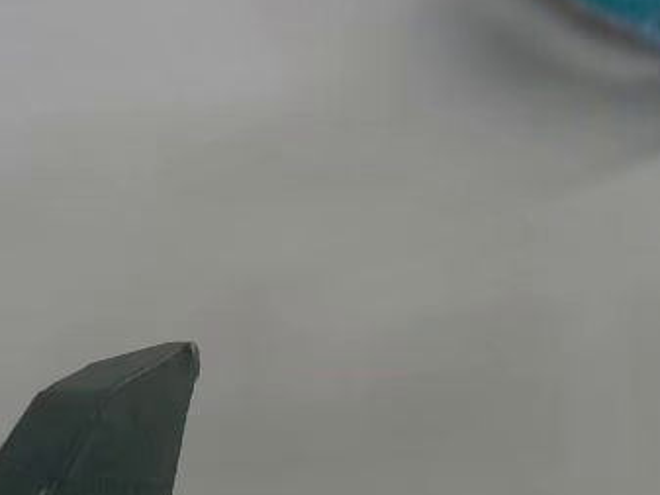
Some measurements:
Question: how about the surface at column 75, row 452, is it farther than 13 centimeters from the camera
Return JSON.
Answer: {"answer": false}

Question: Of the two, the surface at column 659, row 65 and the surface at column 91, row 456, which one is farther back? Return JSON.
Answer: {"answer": "surface at column 659, row 65"}

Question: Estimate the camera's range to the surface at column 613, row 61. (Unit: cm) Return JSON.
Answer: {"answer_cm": 16.3}

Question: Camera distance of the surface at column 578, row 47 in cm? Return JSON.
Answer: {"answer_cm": 16.7}

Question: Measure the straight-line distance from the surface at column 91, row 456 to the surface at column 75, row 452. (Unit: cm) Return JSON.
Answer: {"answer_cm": 0.2}

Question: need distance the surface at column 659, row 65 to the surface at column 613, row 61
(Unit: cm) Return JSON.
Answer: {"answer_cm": 0.9}

